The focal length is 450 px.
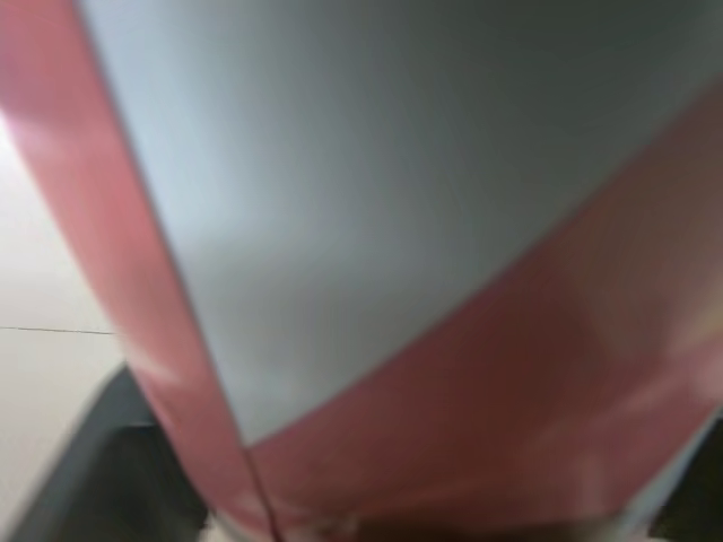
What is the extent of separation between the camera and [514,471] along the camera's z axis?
0.062 metres

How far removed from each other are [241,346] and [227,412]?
0.013 metres

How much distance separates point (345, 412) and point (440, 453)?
1.5cm

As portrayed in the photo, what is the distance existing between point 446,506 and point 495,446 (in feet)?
0.048

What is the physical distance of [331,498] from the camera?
0.217 ft

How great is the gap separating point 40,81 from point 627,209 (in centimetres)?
6.3

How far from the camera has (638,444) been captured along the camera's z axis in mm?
63

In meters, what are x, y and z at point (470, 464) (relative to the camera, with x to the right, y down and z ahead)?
(0.015, 0.027, 0.062)

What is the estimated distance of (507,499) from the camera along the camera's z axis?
65 millimetres

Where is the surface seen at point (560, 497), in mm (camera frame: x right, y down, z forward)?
(29, 33, 64)

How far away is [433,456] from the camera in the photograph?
62 mm

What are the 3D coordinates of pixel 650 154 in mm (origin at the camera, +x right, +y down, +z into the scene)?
(29, -12, 44)

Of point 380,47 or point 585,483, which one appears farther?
point 585,483

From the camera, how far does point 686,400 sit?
0.062 metres

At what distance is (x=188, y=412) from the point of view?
0.064 meters

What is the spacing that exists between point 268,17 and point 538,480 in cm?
6.7

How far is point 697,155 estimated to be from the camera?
43 mm

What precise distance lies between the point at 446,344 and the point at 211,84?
3.8 cm

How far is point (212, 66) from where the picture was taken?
4.4 cm
